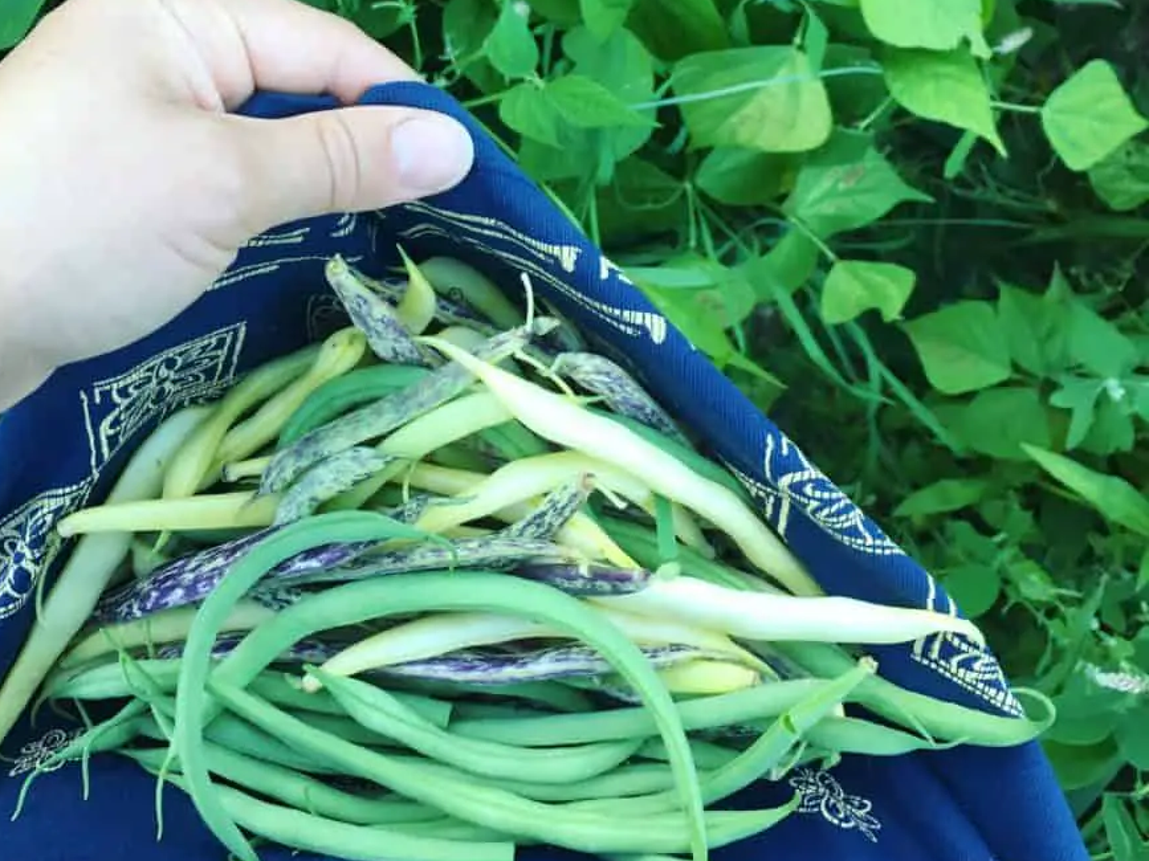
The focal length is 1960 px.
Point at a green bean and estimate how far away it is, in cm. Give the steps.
Location: (488, 796)
Opposite edges: (214, 693), (734, 836)
Size in pixels = √((734 − 214)² + (836 − 693)²) = 539 px
Physical size ≈ 13.9 cm
Distance from the camera = focal length × physical size / size in pixels = 1960 × 13.9 / 539 = 50.5 cm
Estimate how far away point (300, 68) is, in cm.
53.8
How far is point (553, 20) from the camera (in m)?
0.646
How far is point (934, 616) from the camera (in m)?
0.509
